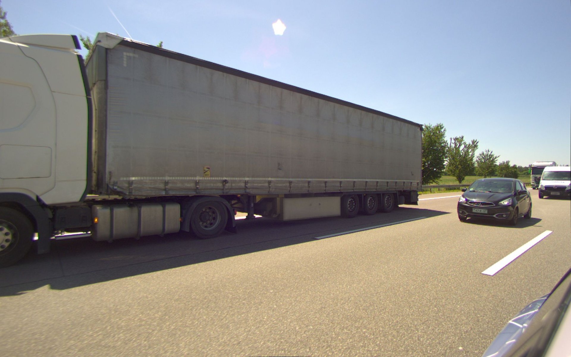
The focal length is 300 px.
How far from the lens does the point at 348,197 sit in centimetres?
1059

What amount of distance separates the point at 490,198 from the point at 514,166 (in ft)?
272

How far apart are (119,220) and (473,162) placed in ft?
182

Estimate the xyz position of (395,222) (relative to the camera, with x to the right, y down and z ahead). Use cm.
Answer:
(366, 147, 943)

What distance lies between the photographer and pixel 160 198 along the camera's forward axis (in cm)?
766

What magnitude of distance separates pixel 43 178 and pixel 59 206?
0.53m

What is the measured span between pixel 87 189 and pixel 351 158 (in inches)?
318

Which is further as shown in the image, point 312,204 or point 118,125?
point 312,204

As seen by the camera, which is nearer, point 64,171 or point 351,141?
point 64,171

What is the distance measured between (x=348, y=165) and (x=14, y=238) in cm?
892

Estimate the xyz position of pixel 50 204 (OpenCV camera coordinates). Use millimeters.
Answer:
(-3989, 495, 5098)

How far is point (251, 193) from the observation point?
7.87 metres

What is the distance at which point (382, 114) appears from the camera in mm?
11995

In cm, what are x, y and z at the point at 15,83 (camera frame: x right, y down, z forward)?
(-439, -145, 486)

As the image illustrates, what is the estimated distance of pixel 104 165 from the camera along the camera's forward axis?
5.66 m

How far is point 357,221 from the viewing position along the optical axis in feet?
31.8

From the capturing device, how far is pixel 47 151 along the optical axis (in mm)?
5095

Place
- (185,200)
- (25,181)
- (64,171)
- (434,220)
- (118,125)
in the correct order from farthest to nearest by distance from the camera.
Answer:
(434,220), (185,200), (118,125), (64,171), (25,181)

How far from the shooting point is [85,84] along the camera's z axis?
549 centimetres

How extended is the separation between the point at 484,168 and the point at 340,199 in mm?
62697

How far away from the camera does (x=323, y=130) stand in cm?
965

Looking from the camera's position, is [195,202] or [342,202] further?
[342,202]

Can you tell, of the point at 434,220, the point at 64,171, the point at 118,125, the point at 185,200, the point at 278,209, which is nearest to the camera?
the point at 64,171
